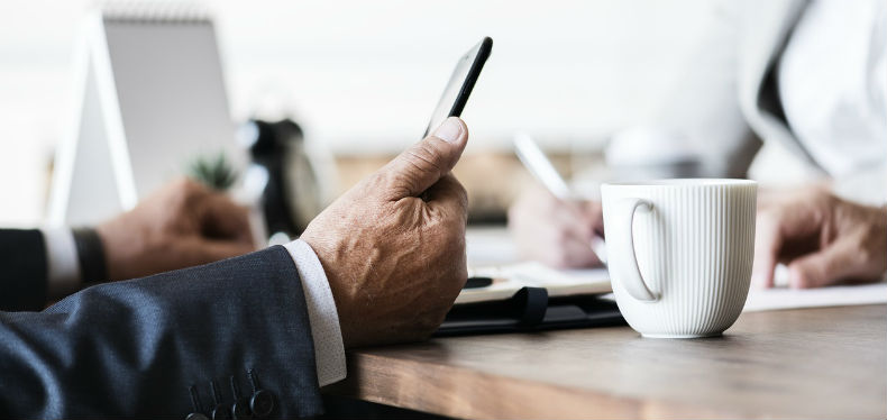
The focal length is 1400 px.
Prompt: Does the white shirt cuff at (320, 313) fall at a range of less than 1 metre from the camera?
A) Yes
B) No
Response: A

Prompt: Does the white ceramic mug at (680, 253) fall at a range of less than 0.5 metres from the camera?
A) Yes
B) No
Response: B

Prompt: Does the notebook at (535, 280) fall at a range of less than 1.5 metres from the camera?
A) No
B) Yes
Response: B

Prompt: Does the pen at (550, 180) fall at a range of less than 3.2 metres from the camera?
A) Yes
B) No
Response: A

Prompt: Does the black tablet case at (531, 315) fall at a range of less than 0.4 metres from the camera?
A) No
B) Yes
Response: A

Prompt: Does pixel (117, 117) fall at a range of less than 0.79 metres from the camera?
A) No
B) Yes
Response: A

